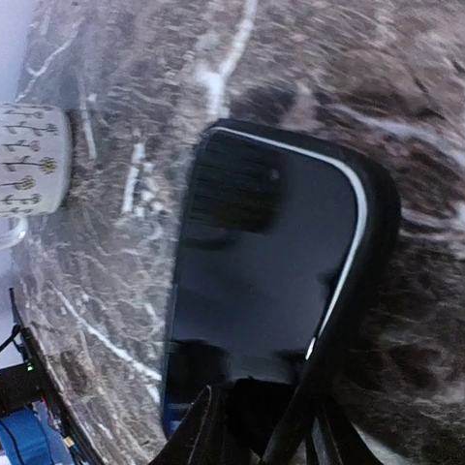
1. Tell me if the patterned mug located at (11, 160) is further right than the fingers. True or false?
false
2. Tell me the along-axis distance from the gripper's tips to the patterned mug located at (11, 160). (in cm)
11.1cm
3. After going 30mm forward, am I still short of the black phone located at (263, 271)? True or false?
false
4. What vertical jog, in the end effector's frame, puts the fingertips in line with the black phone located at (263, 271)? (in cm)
up: 4.1cm
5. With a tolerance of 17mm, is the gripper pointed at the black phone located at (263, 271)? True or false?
false
